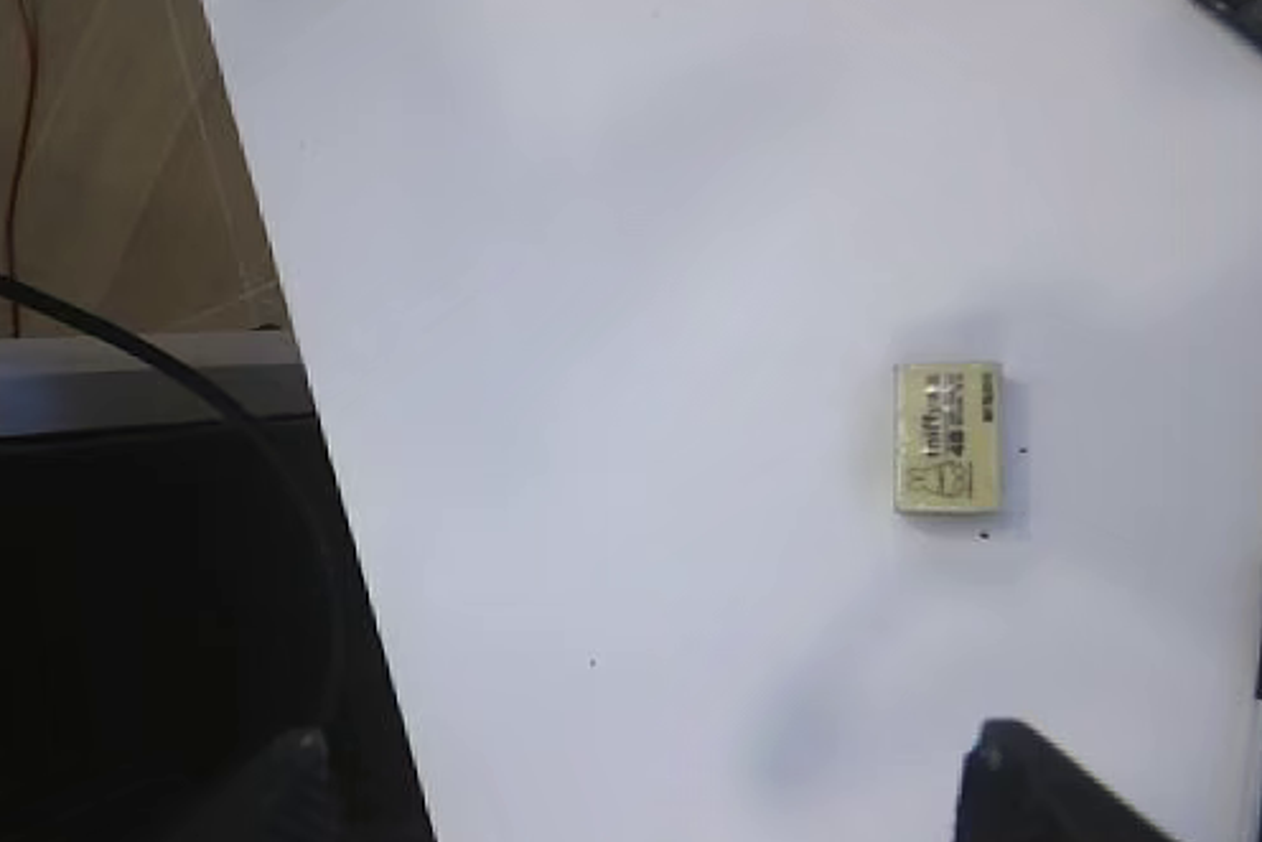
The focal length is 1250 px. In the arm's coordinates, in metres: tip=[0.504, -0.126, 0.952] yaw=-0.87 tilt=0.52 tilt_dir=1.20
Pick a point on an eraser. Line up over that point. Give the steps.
Eraser: pixel (950, 438)
Spot straight below the gripper: (817, 628)
Offset right in the image ≈ 0.029 m
Offset up in the image ≈ 0.041 m
Image right, in the arm's axes = (cos(yaw), sin(yaw)) = (cos(-0.87), sin(-0.87)) = (0.645, -0.764)
Image up, in the arm's axes = (-sin(yaw), cos(yaw)) = (0.764, 0.645)
Move = offset right · image right + offset up · image up = 0.029 · (0.645, -0.764) + 0.041 · (0.764, 0.645) = (0.050, 0.004) m
New position = tip + move = (0.504, -0.126) + (0.050, 0.004) = (0.554, -0.122) m
Distance to move = √(0.050² + 0.004²) = 0.050 m
Already lined up (within 0.02 m)? 0.050 ≥ 0.02, so no
